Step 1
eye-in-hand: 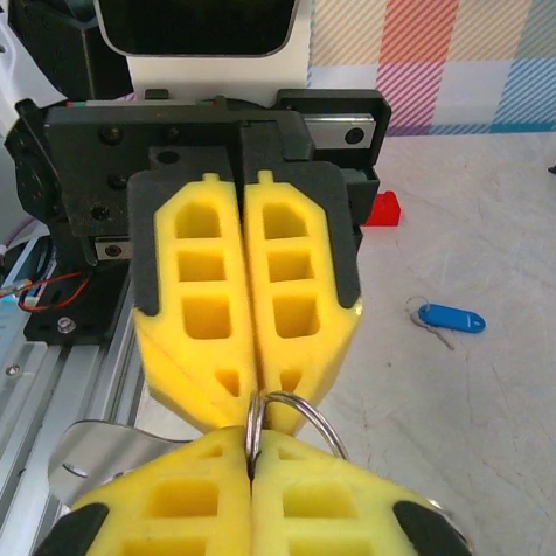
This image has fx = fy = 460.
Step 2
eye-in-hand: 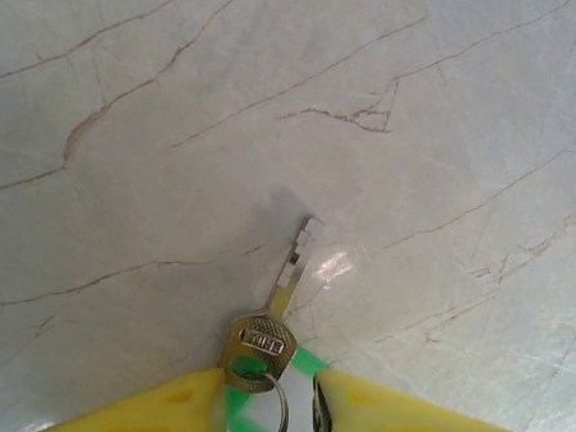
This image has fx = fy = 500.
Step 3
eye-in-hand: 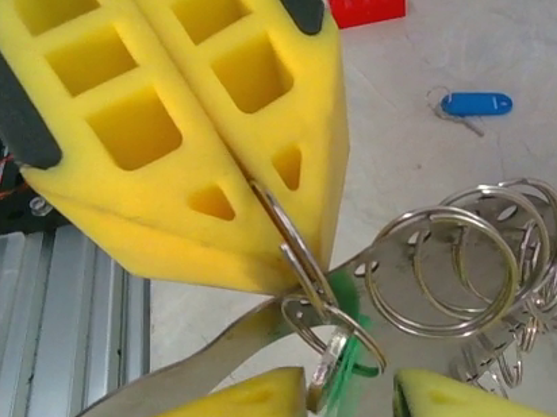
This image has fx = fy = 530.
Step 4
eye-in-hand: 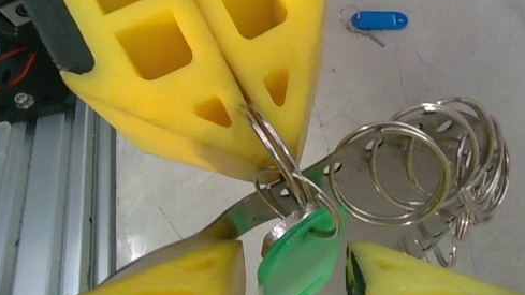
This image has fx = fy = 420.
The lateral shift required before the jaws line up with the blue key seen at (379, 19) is 3.0 inches to the right.
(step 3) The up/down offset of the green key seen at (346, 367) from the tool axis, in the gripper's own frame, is 0.3 inches up.
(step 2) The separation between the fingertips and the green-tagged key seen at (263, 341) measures 0.4 inches.
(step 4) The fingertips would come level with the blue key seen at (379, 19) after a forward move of 11.6 inches.
